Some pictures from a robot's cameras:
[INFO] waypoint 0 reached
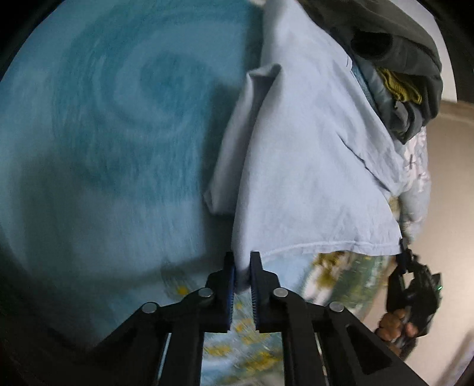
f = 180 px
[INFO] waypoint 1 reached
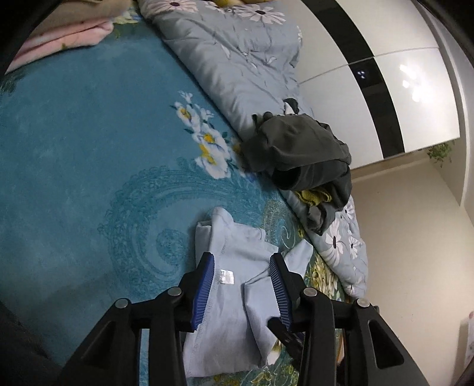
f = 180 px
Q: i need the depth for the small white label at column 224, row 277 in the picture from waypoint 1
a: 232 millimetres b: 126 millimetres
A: a
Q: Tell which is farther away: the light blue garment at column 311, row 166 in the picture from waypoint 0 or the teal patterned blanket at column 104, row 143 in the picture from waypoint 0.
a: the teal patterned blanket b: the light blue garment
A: b
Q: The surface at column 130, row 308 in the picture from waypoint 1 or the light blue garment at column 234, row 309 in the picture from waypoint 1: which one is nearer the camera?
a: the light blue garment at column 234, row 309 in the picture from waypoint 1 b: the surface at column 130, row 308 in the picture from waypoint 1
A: b
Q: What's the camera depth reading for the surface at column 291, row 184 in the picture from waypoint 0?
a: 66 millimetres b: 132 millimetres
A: b
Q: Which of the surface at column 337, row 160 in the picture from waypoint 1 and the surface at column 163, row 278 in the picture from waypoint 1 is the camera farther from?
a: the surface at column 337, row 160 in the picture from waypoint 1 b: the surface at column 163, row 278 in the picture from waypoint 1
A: a
